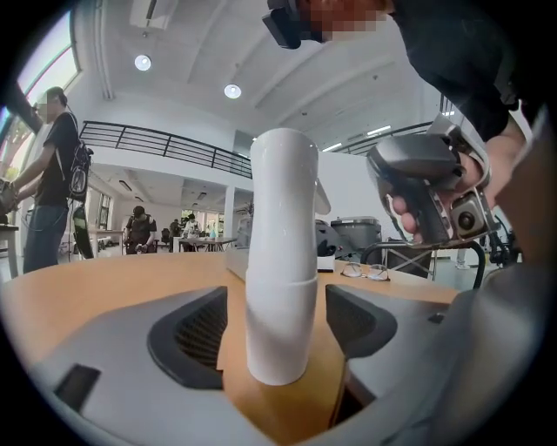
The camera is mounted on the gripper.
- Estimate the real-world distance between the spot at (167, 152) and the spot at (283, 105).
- Around 227.2 inches
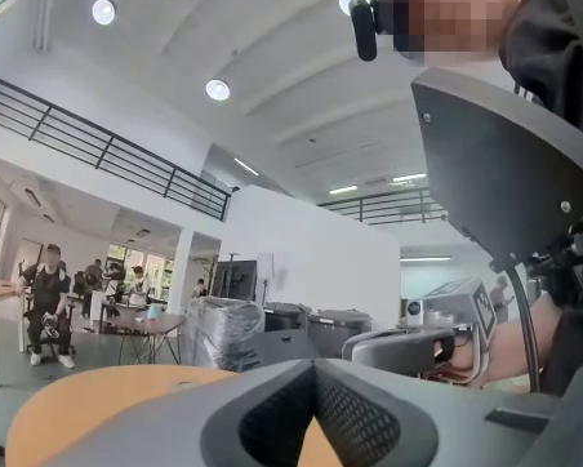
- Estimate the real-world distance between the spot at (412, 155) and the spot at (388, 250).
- Around 239.4 inches
